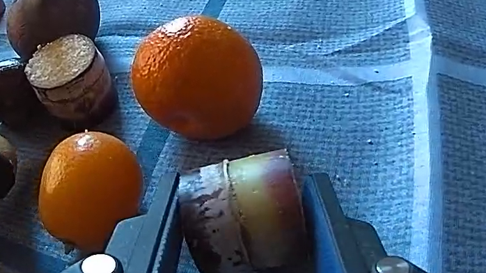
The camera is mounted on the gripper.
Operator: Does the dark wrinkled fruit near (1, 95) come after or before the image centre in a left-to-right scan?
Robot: before
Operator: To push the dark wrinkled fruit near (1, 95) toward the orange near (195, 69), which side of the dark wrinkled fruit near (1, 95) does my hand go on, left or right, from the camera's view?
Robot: left
